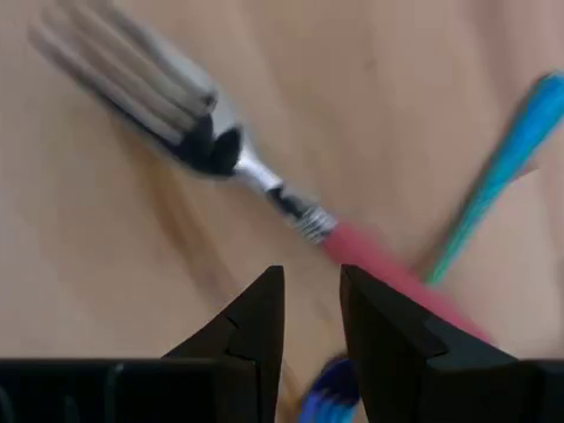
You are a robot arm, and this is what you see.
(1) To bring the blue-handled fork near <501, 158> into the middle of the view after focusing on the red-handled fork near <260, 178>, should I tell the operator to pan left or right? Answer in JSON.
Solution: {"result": "right"}
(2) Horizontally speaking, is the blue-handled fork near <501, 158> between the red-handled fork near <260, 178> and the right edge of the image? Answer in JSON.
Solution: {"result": "yes"}
